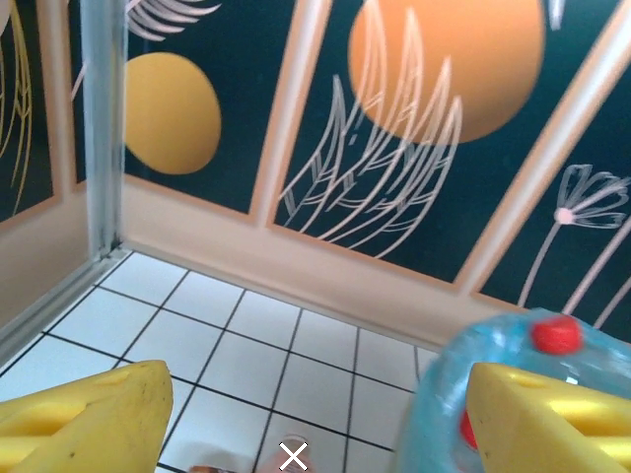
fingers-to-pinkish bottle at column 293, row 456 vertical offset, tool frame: down by 29.0cm
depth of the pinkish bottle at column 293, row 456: 38.1cm
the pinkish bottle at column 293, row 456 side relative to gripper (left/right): left
